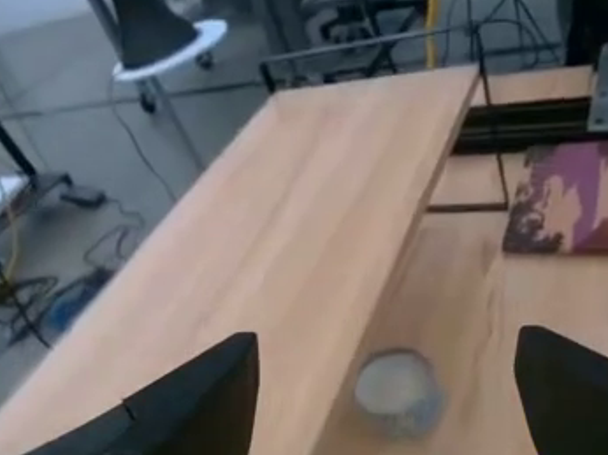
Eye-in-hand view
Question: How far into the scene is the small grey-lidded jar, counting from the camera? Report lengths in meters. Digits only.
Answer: 0.38

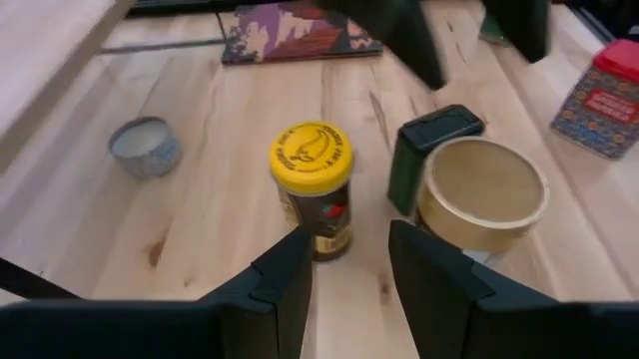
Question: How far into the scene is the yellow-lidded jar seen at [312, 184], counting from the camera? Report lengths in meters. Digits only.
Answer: 0.17

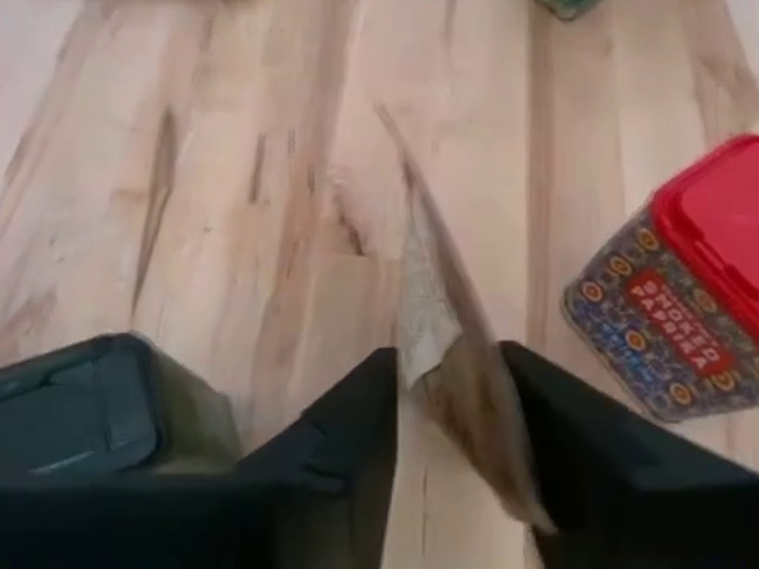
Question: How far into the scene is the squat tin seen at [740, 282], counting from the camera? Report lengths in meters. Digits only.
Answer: 0.13

